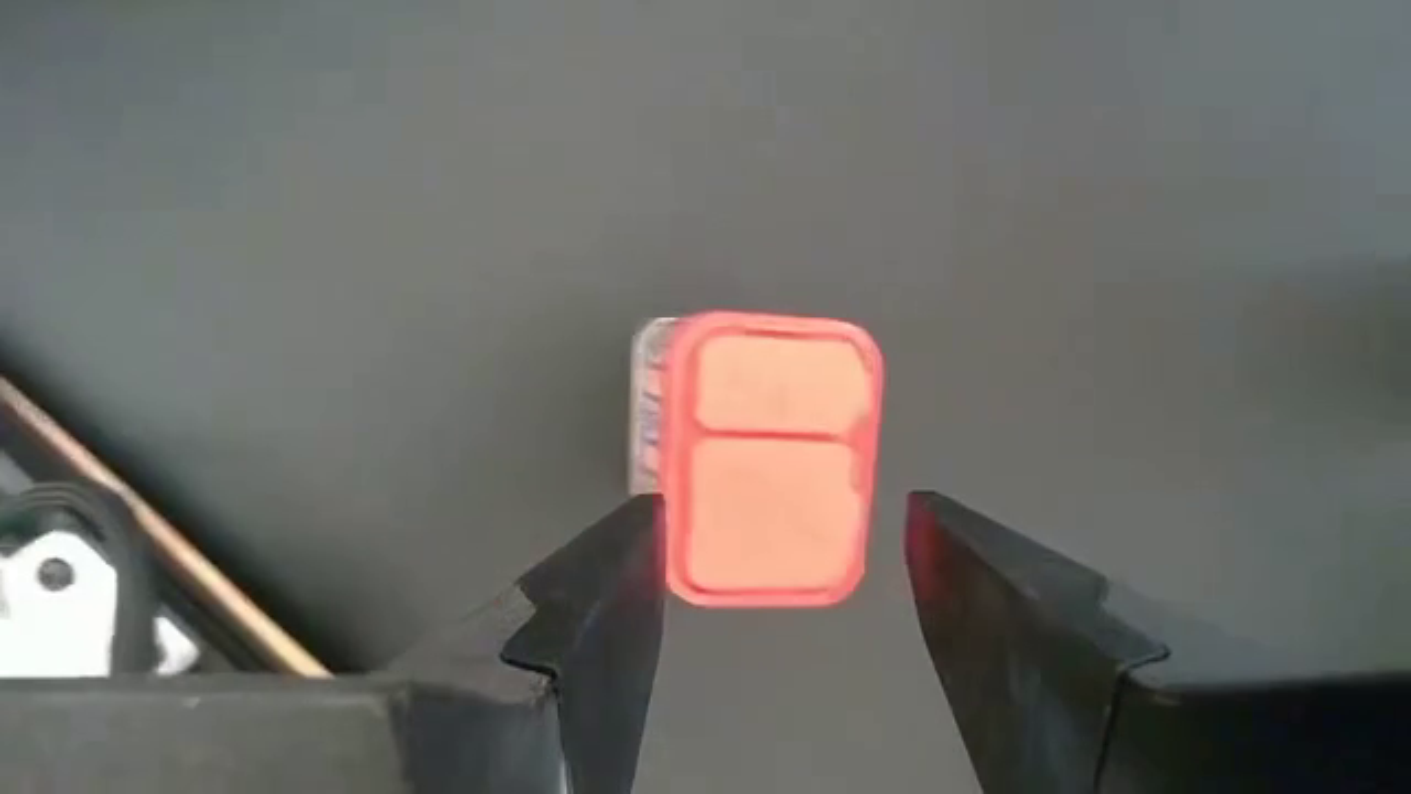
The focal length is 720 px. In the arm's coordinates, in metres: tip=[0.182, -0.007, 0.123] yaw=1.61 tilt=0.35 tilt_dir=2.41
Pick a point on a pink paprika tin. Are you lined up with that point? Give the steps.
Pink paprika tin: pixel (759, 459)
Going straight down, the gripper lands at: (703, 470)
Error right in the image ≈ 0.012 m
Error up in the image ≈ 0.002 m
Image right, in the arm's axes = (cos(yaw), sin(yaw)) = (cos(1.61), sin(1.61)) = (-0.039, 0.999)
Image up, in the arm's axes = (-sin(yaw), cos(yaw)) = (-0.999, -0.039)
Move = error right · image right + error up · image up = 0.012 · (-0.039, 0.999) + 0.002 · (-0.999, -0.039) = (-0.002, 0.012) m
Goal = tip + move = (0.182, -0.007) + (-0.002, 0.012) = (0.180, 0.005) m
Distance to move = √((-0.002)² + 0.012²) = 0.012 m
Lined up (within 0.02 m)? 0.012 < 0.02, so yes
